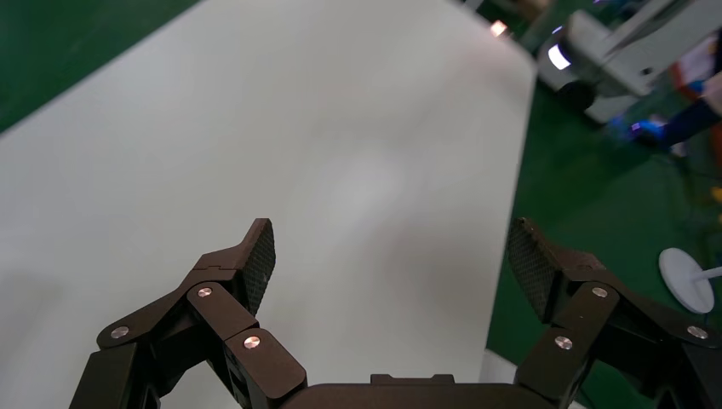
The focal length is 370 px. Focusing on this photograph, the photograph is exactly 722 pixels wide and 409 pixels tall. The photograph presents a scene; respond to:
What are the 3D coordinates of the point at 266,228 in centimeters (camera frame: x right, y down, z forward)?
(-3.8, 0.8, 14.8)

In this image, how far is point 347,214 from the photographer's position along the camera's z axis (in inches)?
18.10

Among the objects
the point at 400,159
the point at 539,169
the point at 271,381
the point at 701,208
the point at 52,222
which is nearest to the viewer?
the point at 271,381

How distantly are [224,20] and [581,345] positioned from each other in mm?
538

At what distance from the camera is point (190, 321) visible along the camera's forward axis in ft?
0.333

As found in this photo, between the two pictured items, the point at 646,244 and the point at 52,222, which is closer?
the point at 52,222

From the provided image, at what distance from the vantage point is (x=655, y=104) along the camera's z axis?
247.5 centimetres

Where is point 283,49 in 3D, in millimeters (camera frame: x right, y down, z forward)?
(-110, -222, 515)

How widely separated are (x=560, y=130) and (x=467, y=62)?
133.2 centimetres

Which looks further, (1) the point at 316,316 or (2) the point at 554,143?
(2) the point at 554,143

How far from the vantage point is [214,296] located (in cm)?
10.4

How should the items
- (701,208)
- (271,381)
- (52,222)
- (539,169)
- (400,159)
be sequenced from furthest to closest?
(701,208)
(539,169)
(400,159)
(52,222)
(271,381)

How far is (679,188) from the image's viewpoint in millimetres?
2199

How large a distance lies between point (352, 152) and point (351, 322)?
225 millimetres

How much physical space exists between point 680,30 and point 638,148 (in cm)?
74.5

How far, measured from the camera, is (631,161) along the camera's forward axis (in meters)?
2.053

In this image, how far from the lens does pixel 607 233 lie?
167.4cm

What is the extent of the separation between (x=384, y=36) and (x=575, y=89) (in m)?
1.645

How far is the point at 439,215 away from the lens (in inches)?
21.32

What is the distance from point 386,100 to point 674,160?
2.577 metres

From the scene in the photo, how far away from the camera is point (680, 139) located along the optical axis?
6.669 ft

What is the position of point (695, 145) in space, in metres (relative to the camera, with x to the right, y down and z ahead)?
(2.321, -0.444, 2.557)

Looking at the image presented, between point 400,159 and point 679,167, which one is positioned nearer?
point 400,159
